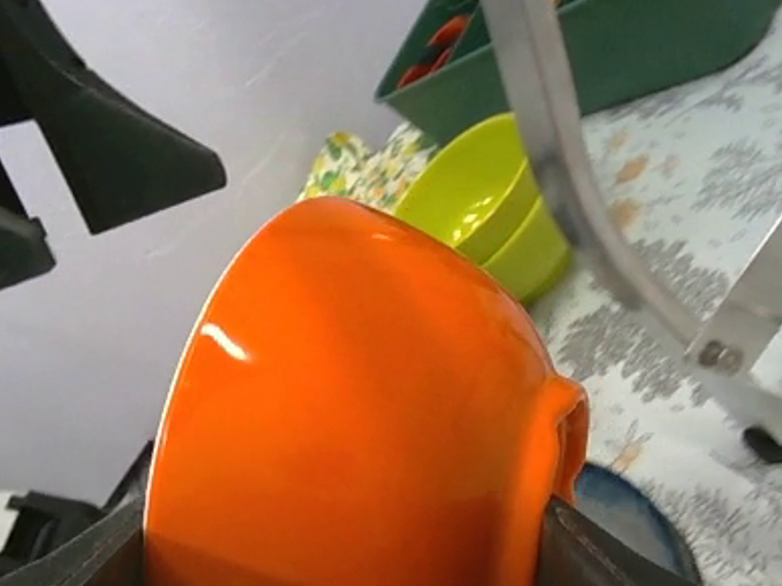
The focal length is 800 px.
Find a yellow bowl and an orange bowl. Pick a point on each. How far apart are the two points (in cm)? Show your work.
Yellow bowl: at (532, 259), depth ≈ 43.6 cm
Orange bowl: at (370, 431), depth ≈ 12.2 cm
Difference in the image plane ≈ 12.7 cm
Depth difference = 43.6 - 12.2 = 31.4 cm
Straight-line distance = √(difference in the image plane² + depth difference²) = √(12.7² + 31.4²) = 33.9 cm
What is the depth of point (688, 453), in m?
0.337
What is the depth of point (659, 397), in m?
0.366
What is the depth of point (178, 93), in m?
0.786
